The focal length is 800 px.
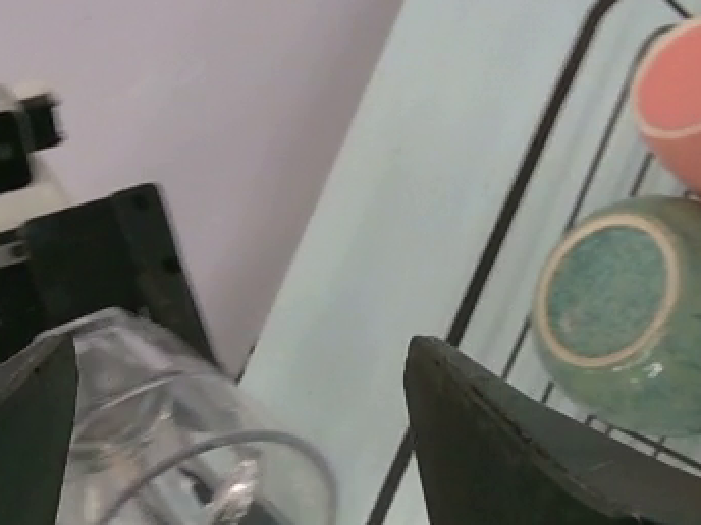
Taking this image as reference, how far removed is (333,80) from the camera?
0.887 metres

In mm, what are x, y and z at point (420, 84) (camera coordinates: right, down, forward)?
(63, -165, 747)

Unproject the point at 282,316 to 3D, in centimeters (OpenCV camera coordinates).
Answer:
(-7.1, 5.5, 81.3)

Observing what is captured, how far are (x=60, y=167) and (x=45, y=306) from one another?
19.69 inches

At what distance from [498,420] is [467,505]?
1.8cm

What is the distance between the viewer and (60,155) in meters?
0.769

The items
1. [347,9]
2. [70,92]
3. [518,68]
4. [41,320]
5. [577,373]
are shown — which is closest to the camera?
[41,320]

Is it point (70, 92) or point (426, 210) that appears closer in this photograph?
point (426, 210)

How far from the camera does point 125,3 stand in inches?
30.08

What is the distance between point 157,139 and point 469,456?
2.464 ft

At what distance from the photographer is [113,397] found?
0.690ft

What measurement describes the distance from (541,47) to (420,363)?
0.534m

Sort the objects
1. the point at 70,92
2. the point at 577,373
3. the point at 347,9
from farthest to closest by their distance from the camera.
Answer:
the point at 347,9, the point at 70,92, the point at 577,373

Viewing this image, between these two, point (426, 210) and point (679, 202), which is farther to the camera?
point (426, 210)

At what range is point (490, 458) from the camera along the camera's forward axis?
0.101 metres

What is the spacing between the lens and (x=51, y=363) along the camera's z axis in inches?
4.84

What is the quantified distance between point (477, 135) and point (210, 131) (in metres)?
0.312

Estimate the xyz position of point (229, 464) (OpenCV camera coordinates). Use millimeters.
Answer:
(-33, 55, 215)

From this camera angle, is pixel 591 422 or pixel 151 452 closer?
pixel 151 452

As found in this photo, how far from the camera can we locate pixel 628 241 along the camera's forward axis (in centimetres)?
36.4

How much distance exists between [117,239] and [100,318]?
80mm

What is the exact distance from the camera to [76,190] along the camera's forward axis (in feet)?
2.574

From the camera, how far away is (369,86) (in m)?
0.824
